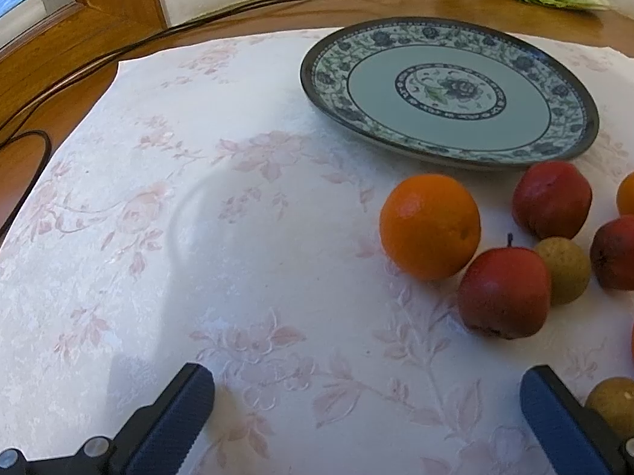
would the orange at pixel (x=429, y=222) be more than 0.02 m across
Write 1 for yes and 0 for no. 1
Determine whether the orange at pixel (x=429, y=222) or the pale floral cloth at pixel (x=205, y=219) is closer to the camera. I'd say the orange.
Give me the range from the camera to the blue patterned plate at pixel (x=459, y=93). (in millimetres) Maybe 199 mm.
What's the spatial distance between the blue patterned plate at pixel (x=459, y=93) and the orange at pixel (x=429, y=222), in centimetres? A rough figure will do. Approximately 13 cm.
